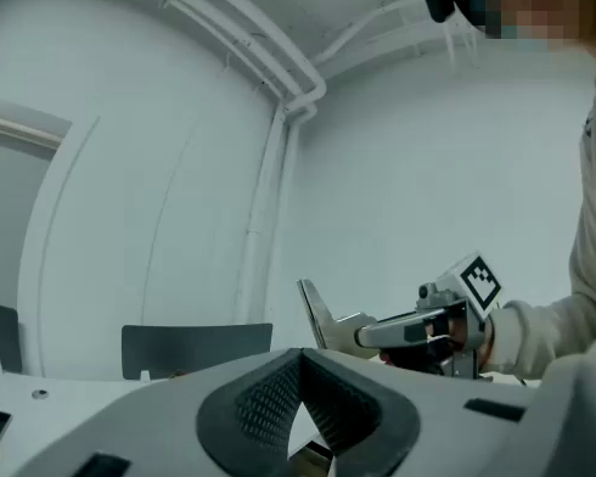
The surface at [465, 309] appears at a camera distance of 14.7 centimeters.
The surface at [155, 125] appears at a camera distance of 75.0 centimeters.
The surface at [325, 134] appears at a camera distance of 165.7 centimeters.
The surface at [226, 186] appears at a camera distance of 108.8 centimeters.
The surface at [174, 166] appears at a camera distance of 83.8 centimeters.
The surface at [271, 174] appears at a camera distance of 129.9 centimeters.
